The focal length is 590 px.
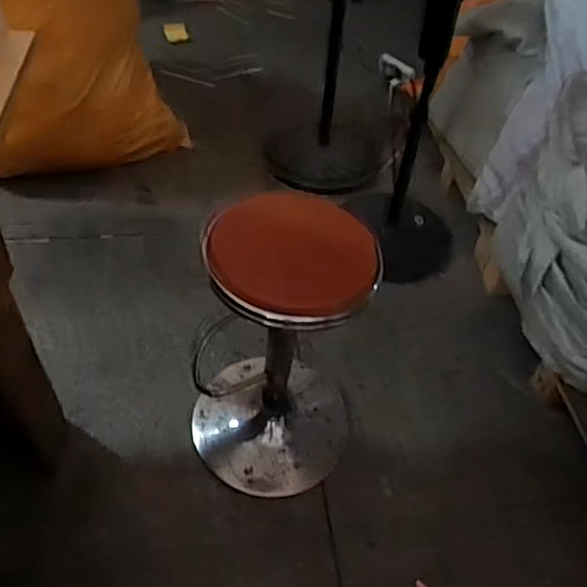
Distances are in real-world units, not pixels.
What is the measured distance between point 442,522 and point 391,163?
139.6 cm

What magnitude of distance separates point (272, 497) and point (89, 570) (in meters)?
0.396

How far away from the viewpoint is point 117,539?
1.196 meters

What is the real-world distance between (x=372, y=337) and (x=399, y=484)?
0.437 meters

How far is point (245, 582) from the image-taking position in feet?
3.847

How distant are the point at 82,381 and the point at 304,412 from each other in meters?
0.536

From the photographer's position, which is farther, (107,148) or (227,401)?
(107,148)

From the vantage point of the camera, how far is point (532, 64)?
184.0 cm

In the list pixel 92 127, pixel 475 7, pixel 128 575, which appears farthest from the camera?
pixel 475 7

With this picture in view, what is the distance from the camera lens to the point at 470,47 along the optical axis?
204.4cm

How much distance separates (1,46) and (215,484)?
3.015 ft

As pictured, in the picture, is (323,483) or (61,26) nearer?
(323,483)

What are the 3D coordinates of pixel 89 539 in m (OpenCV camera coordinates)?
(-0.419, 0.503, 1.199)

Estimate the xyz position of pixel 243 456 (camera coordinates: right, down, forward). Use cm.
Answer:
(-11.3, 37.2, 133.4)

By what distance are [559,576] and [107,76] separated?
1.756 meters

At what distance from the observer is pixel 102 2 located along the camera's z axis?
5.612 feet

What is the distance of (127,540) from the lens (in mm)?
1194

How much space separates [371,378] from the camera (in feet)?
5.136

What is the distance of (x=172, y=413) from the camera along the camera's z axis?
4.606 ft

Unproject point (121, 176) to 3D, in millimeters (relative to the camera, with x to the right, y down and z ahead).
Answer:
(-608, -414, 2074)

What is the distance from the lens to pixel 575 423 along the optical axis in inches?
59.26

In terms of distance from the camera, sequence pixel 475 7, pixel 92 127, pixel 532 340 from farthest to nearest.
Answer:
pixel 475 7
pixel 92 127
pixel 532 340
